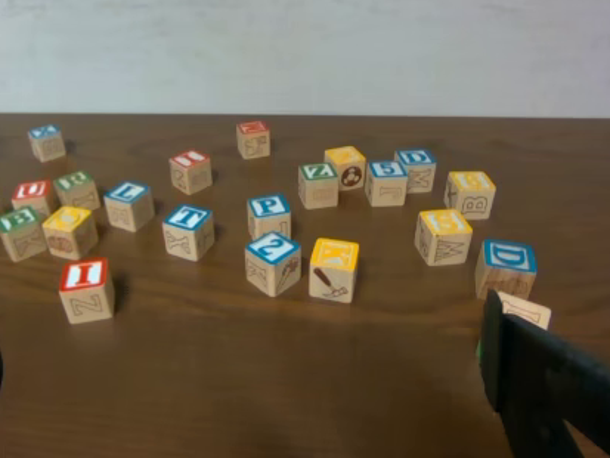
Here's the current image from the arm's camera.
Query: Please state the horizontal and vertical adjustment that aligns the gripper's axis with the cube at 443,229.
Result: 5.9 in to the right and 4.0 in down
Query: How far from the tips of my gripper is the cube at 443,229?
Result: 11.8 in
